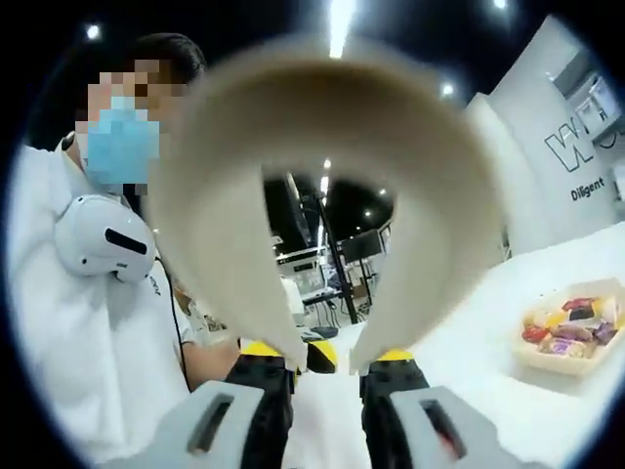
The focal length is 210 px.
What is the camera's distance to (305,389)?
280mm

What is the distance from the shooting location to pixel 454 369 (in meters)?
0.20

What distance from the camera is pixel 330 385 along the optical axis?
0.28 meters

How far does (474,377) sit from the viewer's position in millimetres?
161

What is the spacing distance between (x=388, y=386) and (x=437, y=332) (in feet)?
1.29

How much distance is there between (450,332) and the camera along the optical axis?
33.1 cm

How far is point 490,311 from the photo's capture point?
1.072ft

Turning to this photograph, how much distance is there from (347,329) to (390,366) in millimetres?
603

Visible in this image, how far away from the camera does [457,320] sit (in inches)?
14.71

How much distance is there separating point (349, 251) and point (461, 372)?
2.68 meters

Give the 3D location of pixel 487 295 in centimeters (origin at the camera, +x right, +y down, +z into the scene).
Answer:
(46.5, 14.5, 43.2)

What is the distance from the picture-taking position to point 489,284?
520 millimetres

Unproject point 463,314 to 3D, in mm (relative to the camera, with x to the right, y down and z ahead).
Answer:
(340, 170, 396)

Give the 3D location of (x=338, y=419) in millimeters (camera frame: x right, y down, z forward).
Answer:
(17, 209, 179)

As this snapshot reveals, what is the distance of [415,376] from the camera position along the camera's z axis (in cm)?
6.4

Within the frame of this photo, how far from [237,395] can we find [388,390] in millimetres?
53

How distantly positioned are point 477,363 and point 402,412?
10.14 inches
